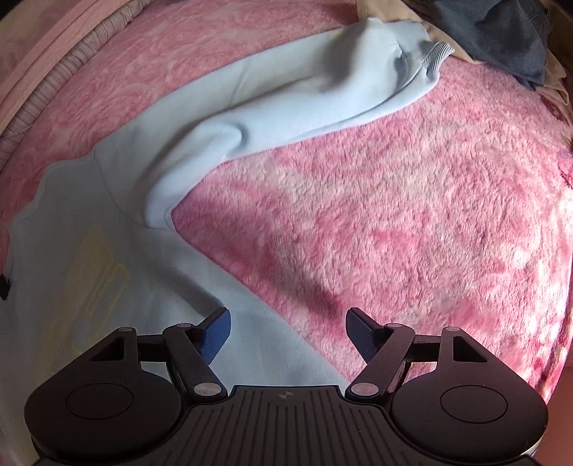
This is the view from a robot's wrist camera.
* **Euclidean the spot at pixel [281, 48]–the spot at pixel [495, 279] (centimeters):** 32.1
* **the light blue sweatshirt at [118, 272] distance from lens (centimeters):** 18.9
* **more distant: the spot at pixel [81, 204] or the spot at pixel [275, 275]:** spot at pixel [81, 204]
